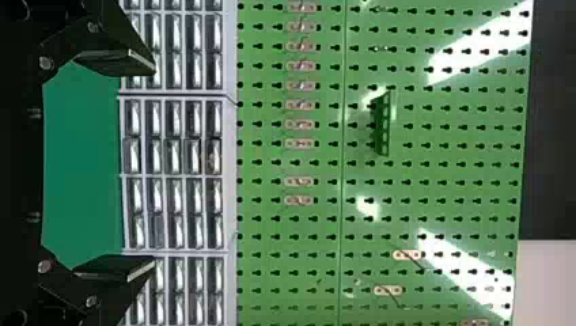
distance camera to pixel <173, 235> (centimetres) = 62.5
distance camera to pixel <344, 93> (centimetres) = 76.4
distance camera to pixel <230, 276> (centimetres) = 69.3
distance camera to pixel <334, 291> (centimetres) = 79.7
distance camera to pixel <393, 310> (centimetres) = 80.4
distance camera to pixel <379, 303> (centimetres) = 80.2
